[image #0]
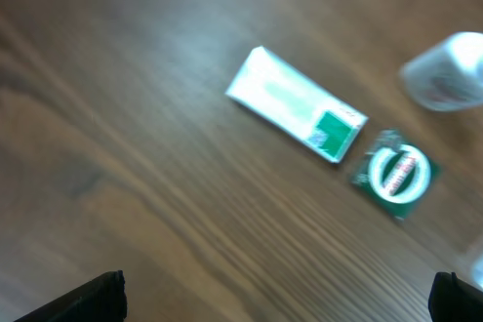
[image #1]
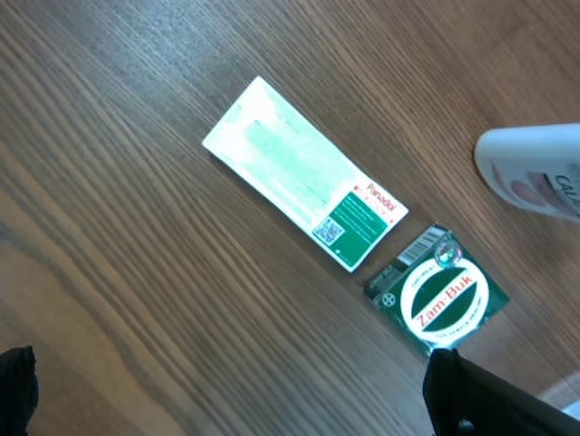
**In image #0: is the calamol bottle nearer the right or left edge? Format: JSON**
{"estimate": "right"}

